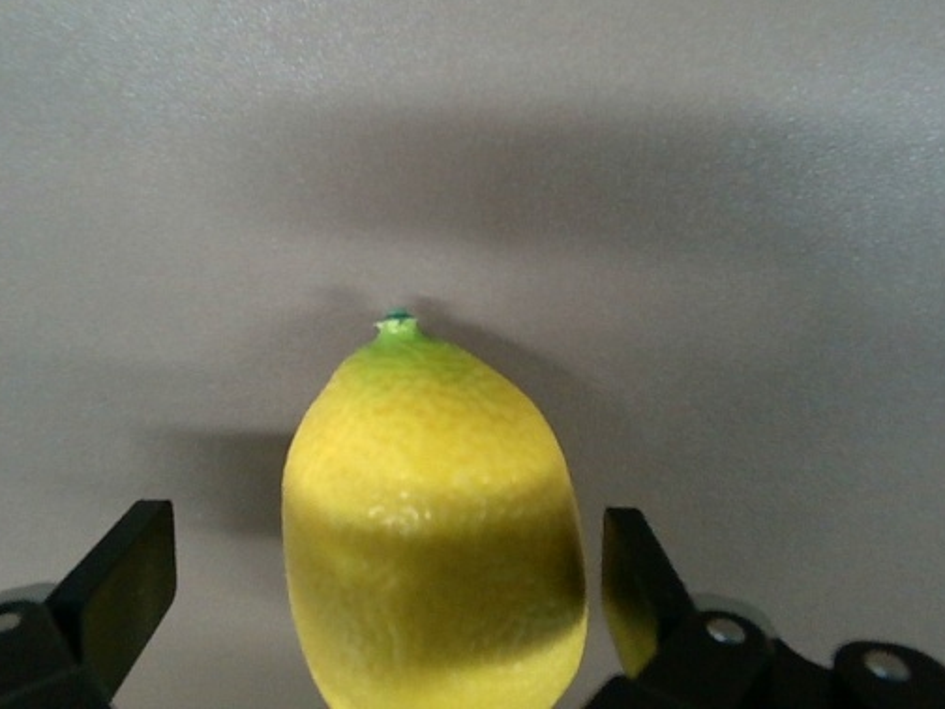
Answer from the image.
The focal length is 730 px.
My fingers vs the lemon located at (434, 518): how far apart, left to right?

1.0cm right or so.

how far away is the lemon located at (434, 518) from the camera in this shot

About 13.0cm.

